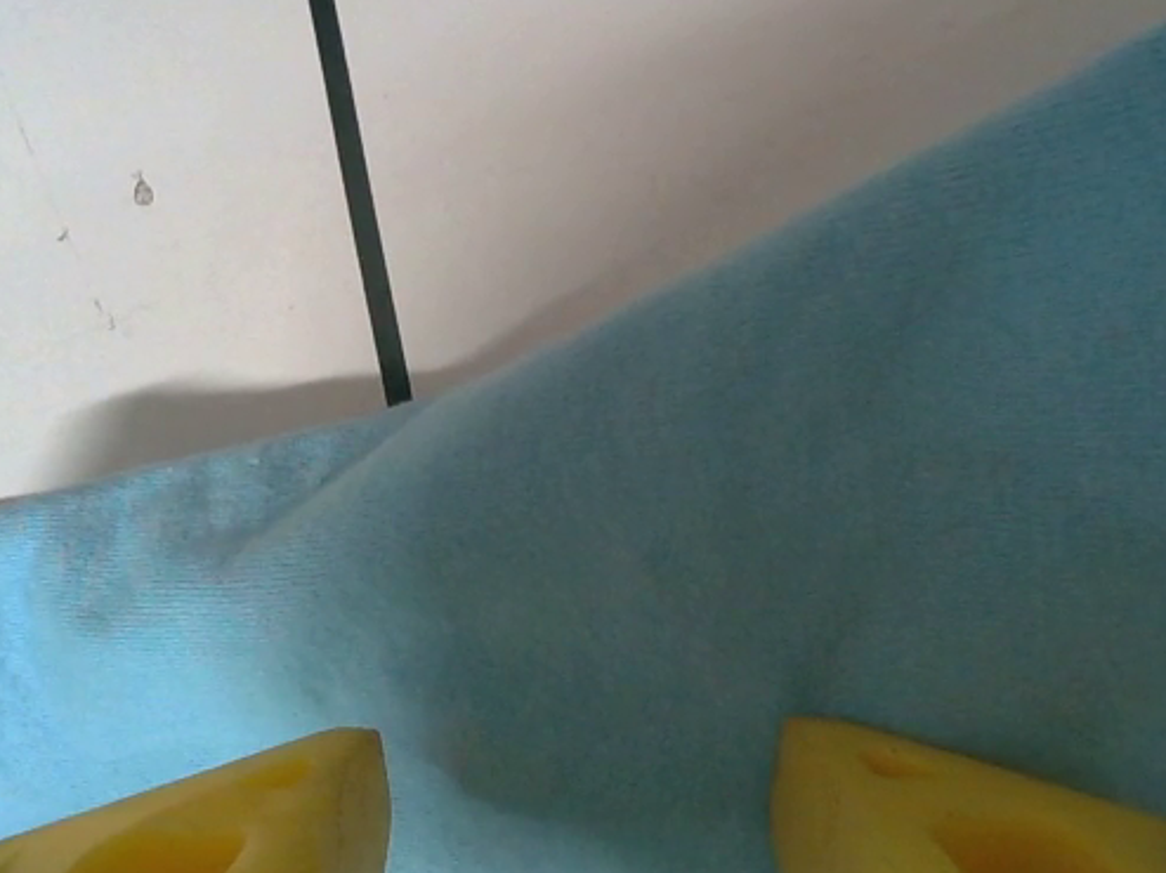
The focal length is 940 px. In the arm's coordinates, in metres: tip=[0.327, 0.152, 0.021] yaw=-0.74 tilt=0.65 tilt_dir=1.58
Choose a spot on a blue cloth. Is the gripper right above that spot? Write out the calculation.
Blue cloth: pixel (952, 468)
Going straight down, the gripper lands at: (633, 735)
Error right in the picture ≈ 0.034 m
Error up in the picture ≈ 0.030 m
Picture right, in the arm's axes = (cos(yaw), sin(yaw)) = (cos(-0.74), sin(-0.74)) = (0.738, -0.674)
Picture up, in the arm's axes = (-sin(yaw), cos(yaw)) = (0.674, 0.738)
Move = error right · picture right + error up · picture up = 0.034 · (0.738, -0.674) + 0.030 · (0.674, 0.738) = (0.045, -0.001) m
Goal = tip + move = (0.327, 0.152) + (0.045, -0.001) = (0.372, 0.151) m
Length of the move = √(0.045² + (-0.001)²) = 0.045 m
Lined up (within 0.02 m)? 0.045 ≥ 0.02, so no
